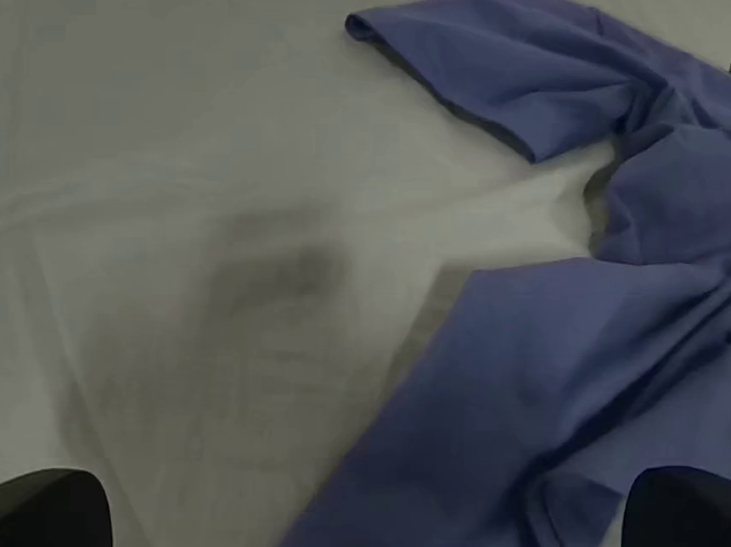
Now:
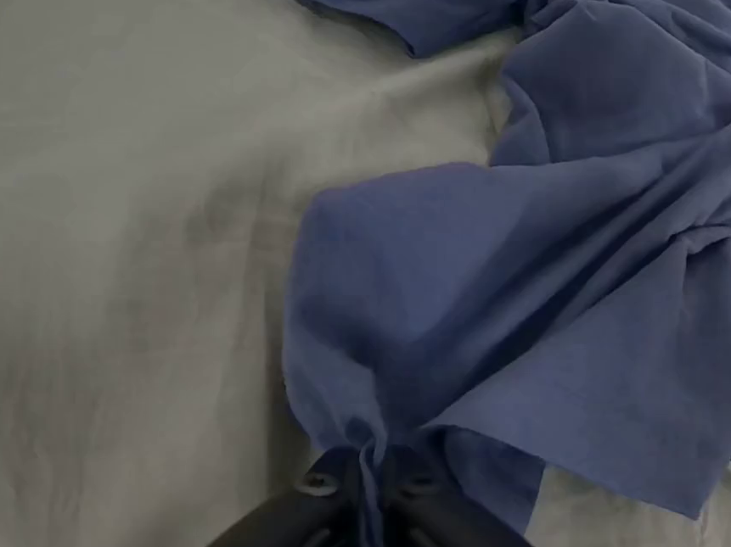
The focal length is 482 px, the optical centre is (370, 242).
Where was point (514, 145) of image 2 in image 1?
[614, 249]
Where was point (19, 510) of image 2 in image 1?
[181, 513]
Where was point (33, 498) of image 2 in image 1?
[196, 503]
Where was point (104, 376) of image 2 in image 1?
[272, 409]
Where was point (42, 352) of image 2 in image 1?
[217, 384]
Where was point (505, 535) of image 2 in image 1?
on the gripper
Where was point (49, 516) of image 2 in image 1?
[209, 519]
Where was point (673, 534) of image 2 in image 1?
out of view
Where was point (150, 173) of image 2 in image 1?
[317, 244]
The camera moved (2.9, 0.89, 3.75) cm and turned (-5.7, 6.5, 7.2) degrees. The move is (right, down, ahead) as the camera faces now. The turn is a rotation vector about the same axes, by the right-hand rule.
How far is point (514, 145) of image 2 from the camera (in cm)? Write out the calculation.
Same point in image 1: (614, 249)
Lens distortion: too large to triangulate
Depth: about 17.5 cm
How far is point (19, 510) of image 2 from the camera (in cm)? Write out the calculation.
Same point in image 1: (181, 513)
Lens distortion: too large to triangulate
Depth: about 9.2 cm
